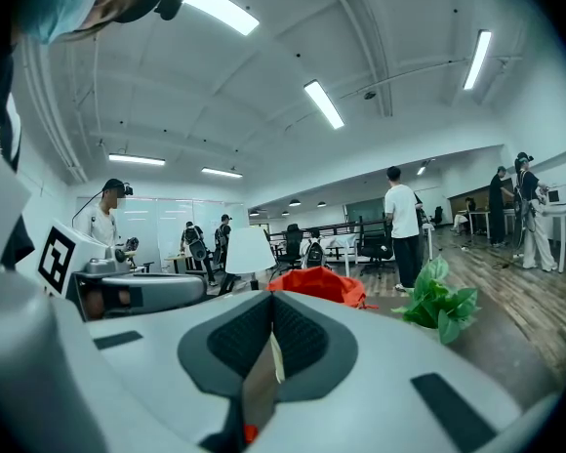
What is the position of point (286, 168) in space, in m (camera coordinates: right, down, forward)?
(0.119, -1.870, 4.519)

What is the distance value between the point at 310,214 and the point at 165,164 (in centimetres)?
529.8

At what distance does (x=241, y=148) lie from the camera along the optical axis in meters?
4.09

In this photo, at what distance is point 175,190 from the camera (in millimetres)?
3782

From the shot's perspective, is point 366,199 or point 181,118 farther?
point 366,199

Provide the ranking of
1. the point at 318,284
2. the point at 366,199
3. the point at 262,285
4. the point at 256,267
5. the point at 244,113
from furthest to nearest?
the point at 366,199 > the point at 244,113 > the point at 262,285 > the point at 256,267 > the point at 318,284

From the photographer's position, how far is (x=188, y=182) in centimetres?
412.4

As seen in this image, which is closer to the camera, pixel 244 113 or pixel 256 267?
pixel 256 267

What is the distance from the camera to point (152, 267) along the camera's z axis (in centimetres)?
301.4

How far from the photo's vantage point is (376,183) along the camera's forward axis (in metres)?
4.11

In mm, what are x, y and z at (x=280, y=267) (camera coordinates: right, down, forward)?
(-64, 1150, 3994)

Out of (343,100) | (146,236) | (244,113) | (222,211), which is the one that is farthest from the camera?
(222,211)

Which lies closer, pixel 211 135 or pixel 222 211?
pixel 211 135

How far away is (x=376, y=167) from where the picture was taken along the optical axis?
3054 millimetres

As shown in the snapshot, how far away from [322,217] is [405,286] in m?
3.84

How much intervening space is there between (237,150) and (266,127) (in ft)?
4.59

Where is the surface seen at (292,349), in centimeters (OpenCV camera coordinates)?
(0.7, 8.0, 8.0)

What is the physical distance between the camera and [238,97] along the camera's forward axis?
2.22 meters

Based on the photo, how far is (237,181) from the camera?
5.60m

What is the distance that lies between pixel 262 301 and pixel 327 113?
108.38 inches

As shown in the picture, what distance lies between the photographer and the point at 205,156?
3.93 m

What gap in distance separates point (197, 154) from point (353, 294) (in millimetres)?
4927

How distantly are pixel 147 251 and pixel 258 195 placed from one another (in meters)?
4.02
